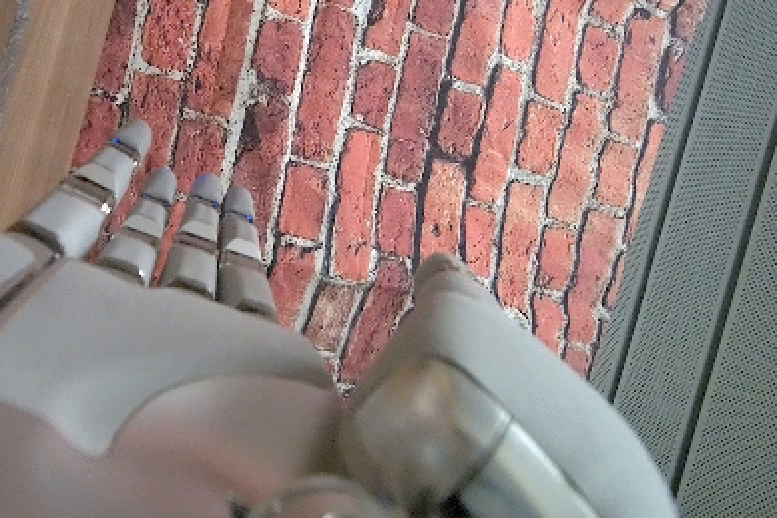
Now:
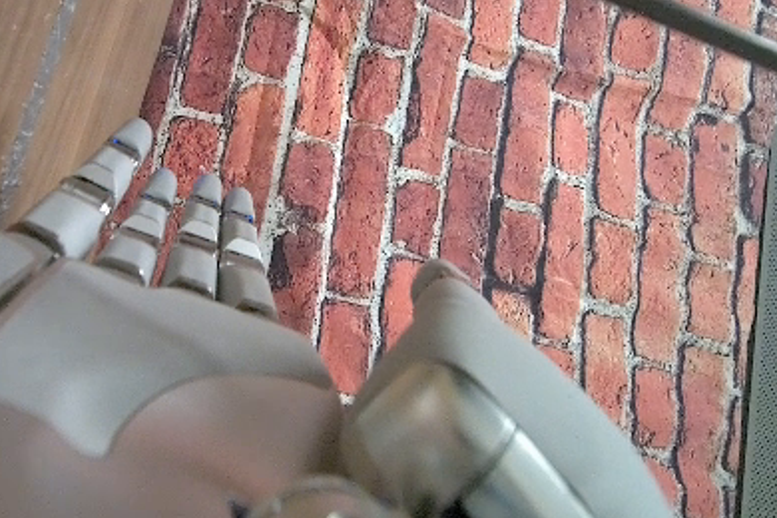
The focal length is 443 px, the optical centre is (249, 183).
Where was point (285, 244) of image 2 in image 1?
[256, 112]
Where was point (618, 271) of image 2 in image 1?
[543, 147]
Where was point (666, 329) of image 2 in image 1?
[576, 196]
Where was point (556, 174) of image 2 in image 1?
[502, 59]
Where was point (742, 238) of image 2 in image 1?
[651, 121]
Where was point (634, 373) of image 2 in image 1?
[544, 231]
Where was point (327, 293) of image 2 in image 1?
[291, 157]
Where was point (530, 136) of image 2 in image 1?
[483, 23]
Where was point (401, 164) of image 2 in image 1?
[364, 44]
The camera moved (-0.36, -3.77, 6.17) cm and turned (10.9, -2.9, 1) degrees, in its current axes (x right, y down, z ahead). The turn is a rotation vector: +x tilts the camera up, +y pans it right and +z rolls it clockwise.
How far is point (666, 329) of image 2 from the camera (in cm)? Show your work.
Match in image 1: (576, 196)
Lens distortion: small, but non-square pixels can throw off triangulation
Depth by eye ~ 54.7 cm
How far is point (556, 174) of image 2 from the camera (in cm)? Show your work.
Match in image 1: (502, 59)
Lens distortion: small, but non-square pixels can throw off triangulation
Depth by eye ~ 55.6 cm
